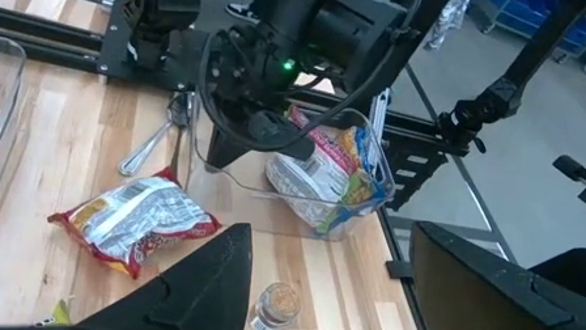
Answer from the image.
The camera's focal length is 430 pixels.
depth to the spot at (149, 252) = 0.436m
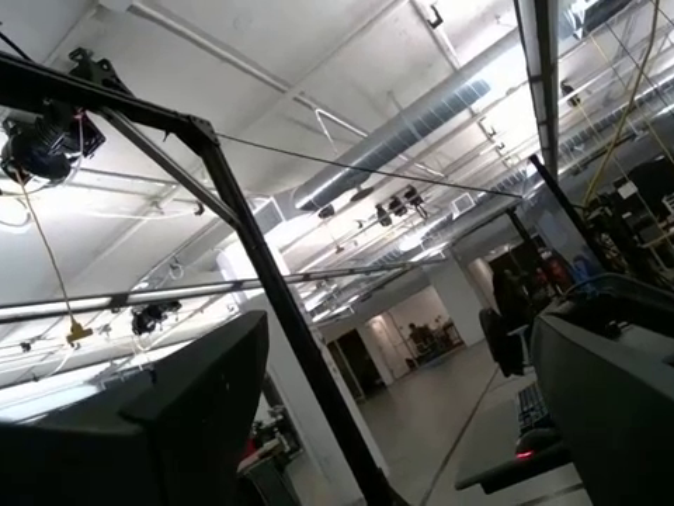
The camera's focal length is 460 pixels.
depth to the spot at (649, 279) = 1.391m
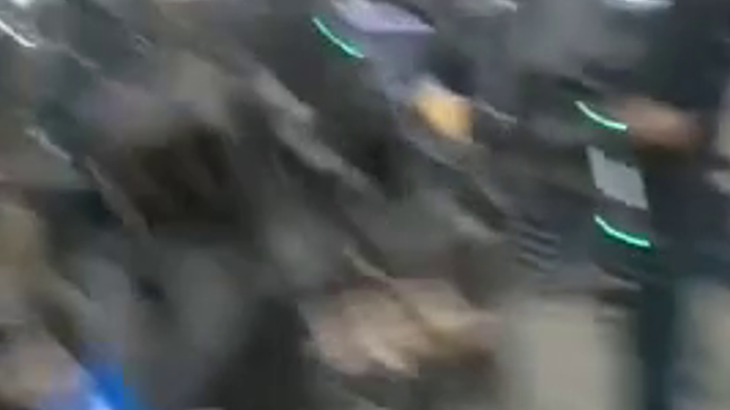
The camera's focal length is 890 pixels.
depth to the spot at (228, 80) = 0.271m
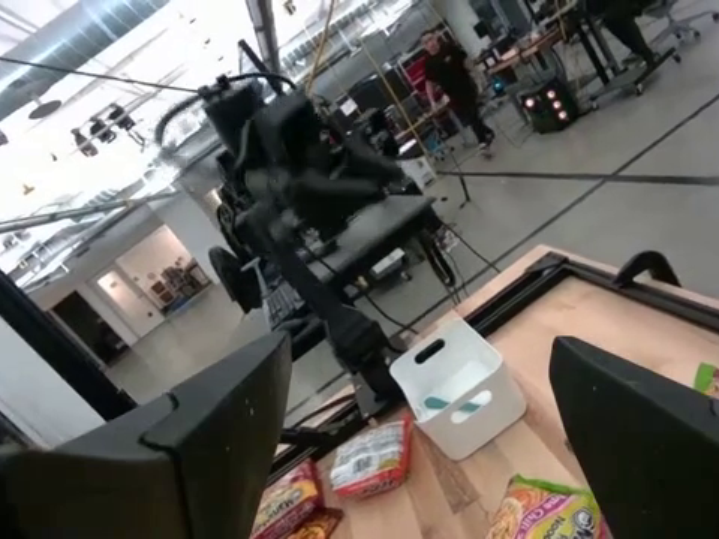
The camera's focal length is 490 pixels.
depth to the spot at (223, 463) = 0.072m
